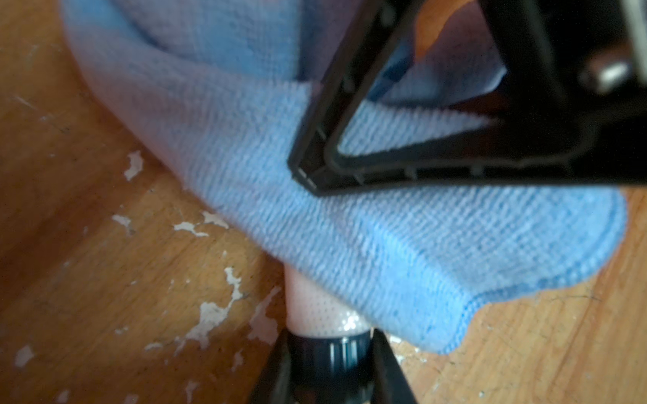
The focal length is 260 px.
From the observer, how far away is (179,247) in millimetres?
96

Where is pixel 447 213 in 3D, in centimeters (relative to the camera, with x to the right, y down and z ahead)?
(3.5, 0.3, 7.0)

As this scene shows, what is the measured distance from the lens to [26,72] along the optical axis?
95 millimetres

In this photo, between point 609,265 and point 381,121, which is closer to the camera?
point 381,121

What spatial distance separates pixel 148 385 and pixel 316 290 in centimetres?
6.4

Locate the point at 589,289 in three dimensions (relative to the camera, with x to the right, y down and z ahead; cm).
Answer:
(14.5, 4.5, 13.7)

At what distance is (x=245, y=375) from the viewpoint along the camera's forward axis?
0.309 ft

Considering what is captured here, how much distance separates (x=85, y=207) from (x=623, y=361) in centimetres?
26.0

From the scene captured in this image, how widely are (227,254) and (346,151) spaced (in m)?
0.061

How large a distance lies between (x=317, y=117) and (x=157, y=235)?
0.242 feet

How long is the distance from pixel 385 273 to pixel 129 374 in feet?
0.297

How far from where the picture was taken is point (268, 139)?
7.4cm

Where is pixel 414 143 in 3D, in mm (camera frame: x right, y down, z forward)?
(24, -15, 67)

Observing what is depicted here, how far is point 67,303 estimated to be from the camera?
8.7 centimetres

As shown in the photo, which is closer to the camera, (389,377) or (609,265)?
(389,377)

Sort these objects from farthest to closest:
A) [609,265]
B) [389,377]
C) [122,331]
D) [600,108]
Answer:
1. [609,265]
2. [122,331]
3. [389,377]
4. [600,108]

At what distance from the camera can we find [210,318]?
0.095 m

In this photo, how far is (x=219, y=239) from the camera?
0.100m

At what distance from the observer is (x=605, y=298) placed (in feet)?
0.454

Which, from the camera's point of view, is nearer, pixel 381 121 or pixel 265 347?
pixel 381 121

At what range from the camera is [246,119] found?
73 millimetres

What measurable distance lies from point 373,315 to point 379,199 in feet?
0.115

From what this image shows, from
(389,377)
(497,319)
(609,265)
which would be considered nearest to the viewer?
(389,377)
